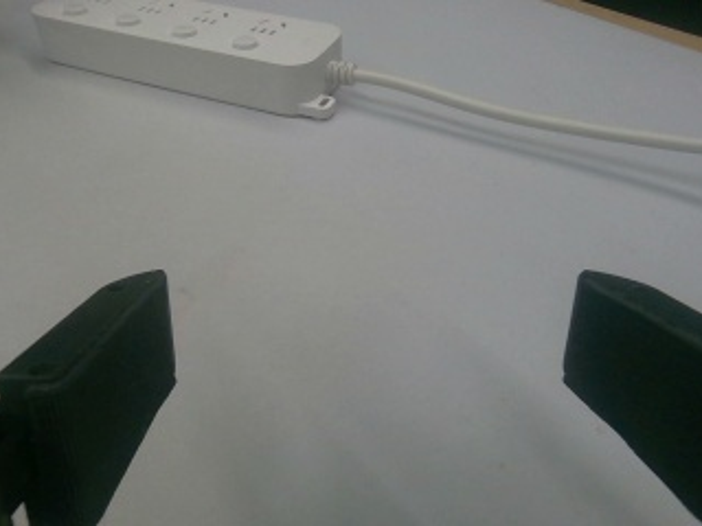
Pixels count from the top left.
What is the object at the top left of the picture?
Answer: It is a white power strip.
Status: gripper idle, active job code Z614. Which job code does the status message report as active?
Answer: The active job code is Z614.
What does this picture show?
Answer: A white power strip with a cord lies on a pale surface, seen between the two dark jaws of a gripper.
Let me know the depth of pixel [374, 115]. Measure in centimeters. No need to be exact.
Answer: Approximately 29 cm.
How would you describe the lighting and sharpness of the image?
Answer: The lighting is rather dim and the image is slightly soft and grainy.
